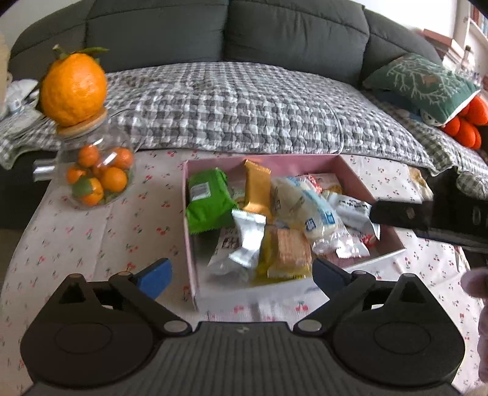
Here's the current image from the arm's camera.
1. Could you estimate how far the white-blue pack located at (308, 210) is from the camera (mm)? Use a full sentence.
From where the picture was taken, the white-blue pack located at (308, 210) is about 231 millimetres away.
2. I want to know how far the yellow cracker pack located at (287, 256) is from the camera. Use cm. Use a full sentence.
The distance from the camera to the yellow cracker pack located at (287, 256) is 20.7 centimetres.
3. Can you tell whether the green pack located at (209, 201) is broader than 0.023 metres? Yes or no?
Yes
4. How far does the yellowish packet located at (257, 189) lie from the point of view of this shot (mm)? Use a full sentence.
The yellowish packet located at (257, 189) sits 281 millimetres from the camera.
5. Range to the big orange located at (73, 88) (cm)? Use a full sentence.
The distance between the lens and the big orange located at (73, 88) is 18.0 centimetres.
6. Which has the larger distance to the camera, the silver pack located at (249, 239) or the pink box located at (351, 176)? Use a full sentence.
Of the silver pack located at (249, 239) and the pink box located at (351, 176), the camera is farther from the pink box.
